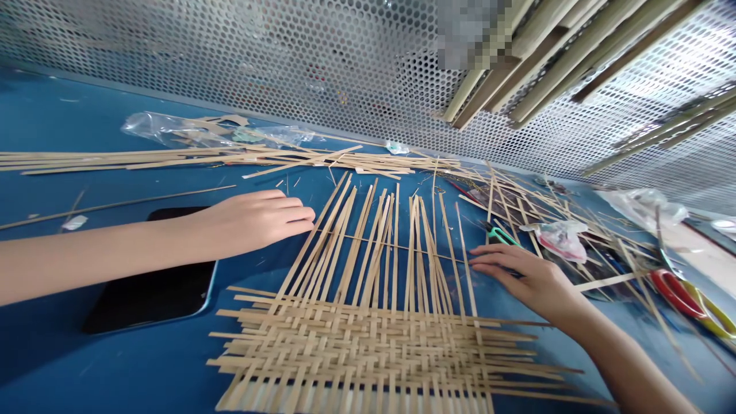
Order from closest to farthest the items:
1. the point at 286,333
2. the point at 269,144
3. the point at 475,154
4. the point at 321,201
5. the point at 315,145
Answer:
the point at 286,333 < the point at 321,201 < the point at 269,144 < the point at 315,145 < the point at 475,154

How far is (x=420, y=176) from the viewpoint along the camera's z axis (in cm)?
38.9

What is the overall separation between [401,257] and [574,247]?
317mm

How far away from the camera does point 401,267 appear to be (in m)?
0.23

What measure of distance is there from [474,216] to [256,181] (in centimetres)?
38.0

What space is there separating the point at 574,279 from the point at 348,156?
18.35 inches

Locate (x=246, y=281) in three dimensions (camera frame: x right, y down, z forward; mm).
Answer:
(-125, 101, 183)

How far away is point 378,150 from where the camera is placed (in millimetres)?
431

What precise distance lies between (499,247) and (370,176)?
253 mm

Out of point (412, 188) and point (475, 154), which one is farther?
point (475, 154)

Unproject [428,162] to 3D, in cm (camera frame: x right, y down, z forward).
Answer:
(13.7, -13.9, 43.1)

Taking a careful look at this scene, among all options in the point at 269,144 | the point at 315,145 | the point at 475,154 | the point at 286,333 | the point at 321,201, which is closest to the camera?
the point at 286,333

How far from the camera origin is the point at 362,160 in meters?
0.37

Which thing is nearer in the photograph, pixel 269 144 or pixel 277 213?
pixel 277 213

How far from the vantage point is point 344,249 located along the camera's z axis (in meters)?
0.23

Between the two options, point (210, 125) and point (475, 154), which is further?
point (475, 154)

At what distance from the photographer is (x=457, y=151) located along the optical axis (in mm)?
472

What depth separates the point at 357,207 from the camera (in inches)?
11.32

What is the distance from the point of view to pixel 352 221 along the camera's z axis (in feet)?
0.87

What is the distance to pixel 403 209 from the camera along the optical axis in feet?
1.00

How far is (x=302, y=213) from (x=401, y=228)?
0.488 feet

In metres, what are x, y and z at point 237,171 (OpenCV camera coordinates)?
(-0.211, -0.074, 0.285)

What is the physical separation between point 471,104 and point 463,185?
0.670 ft
